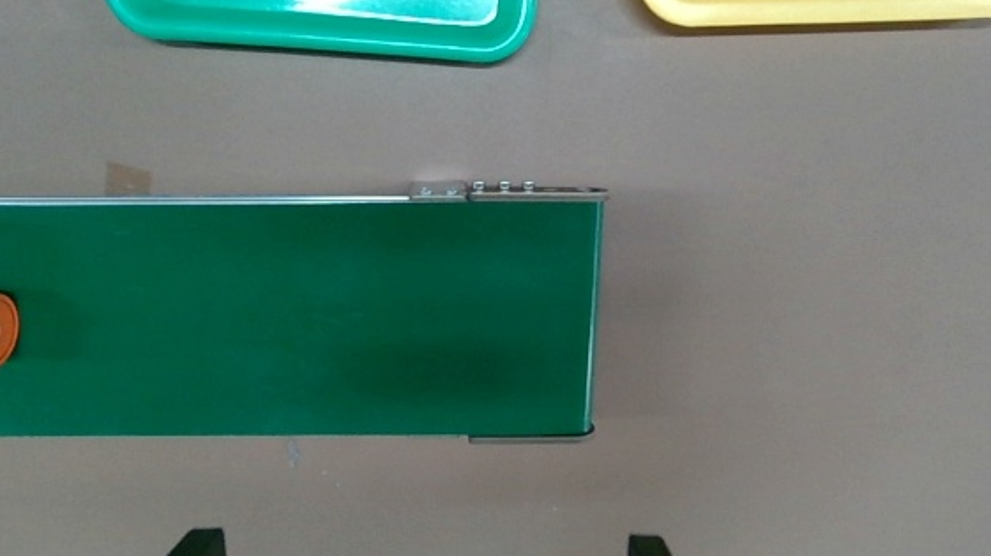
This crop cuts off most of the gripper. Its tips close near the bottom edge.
Which way is the green tray located at (332,45), left or right of the gripper jaws?
left
Estimate the straight-line distance from the gripper tips to the yellow tray located at (827,6).
approximately 401 millimeters
Give the along-axis distance from the fingertip plane to the green tray located at (332,45).
approximately 265 millimeters
